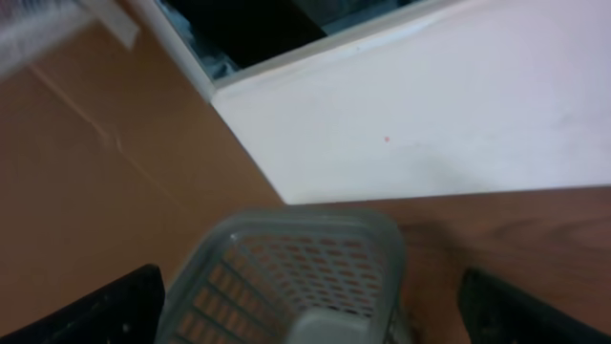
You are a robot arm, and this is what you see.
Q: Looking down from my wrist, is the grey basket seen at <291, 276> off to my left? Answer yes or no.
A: Yes.
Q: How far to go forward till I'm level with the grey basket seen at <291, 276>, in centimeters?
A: Close to 30.5 centimeters.
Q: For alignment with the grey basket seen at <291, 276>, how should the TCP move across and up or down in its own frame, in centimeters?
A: Move the gripper 2.6 centimeters left and 30.0 centimeters down.
